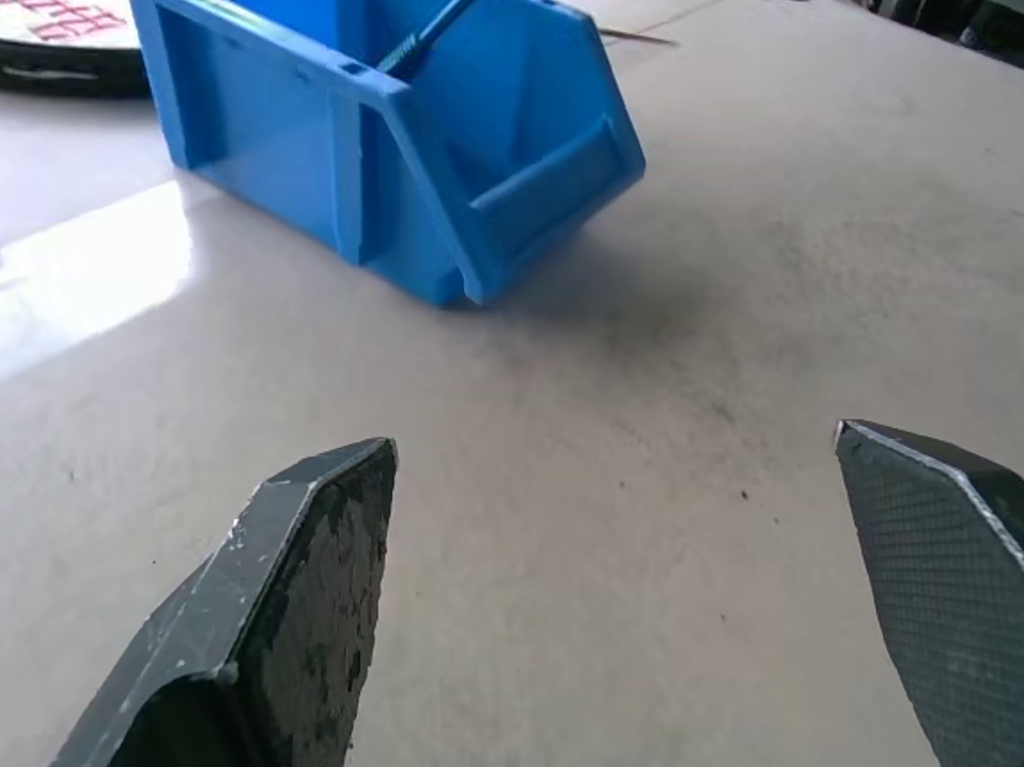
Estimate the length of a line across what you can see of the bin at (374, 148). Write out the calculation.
Actual span ≈ 18.1 cm
Edges: (170, 148), (639, 148)
Span in the image = 639 - 170 = 469 px
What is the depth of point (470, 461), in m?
0.21
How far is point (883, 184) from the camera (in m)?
0.40
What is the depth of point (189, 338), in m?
0.23
